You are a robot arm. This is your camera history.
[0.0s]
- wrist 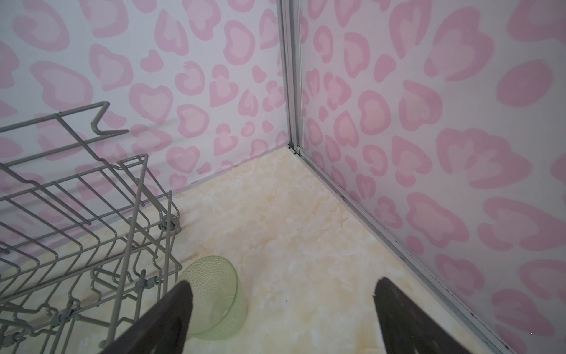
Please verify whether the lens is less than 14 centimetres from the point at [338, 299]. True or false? False.
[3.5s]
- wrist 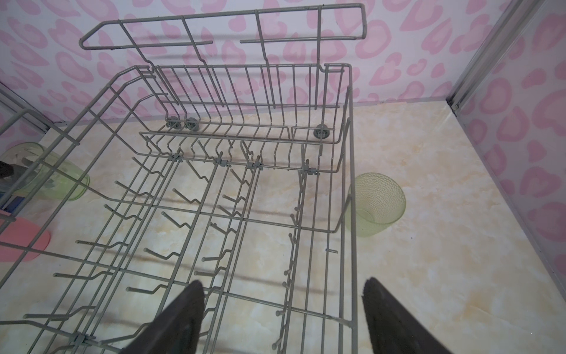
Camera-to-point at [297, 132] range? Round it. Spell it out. Forty-seven centimetres.
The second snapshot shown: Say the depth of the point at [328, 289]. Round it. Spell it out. Thirty-two centimetres.
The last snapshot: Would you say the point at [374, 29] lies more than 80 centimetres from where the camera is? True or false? False.
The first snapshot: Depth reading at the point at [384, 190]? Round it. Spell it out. Thirty-eight centimetres.
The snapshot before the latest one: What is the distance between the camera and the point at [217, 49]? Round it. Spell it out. Thirty-nine centimetres.
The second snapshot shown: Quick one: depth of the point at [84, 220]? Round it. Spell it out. Forty-two centimetres.
